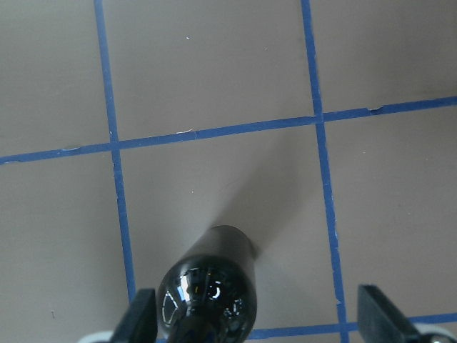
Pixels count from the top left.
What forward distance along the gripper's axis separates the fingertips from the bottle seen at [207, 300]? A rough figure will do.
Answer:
2in
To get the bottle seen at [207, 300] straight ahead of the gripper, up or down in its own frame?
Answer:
down
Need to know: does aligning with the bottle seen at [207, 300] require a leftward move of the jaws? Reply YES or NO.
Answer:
YES
